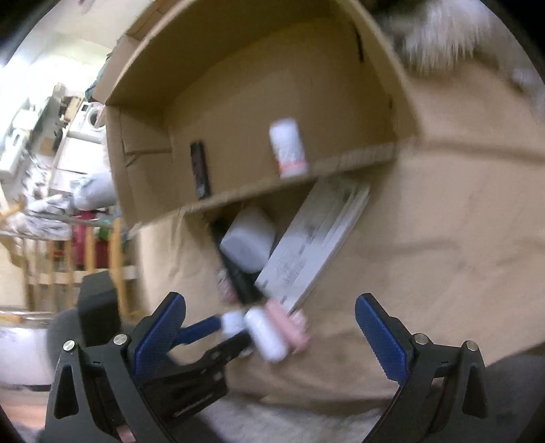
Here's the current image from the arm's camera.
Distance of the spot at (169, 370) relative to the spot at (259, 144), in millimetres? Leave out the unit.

224

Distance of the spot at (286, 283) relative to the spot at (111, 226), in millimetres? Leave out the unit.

1677

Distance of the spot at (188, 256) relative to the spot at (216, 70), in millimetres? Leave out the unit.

250

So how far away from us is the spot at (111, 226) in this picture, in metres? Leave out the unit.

1.281

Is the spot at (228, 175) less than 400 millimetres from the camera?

Yes

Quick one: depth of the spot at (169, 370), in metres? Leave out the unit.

0.117

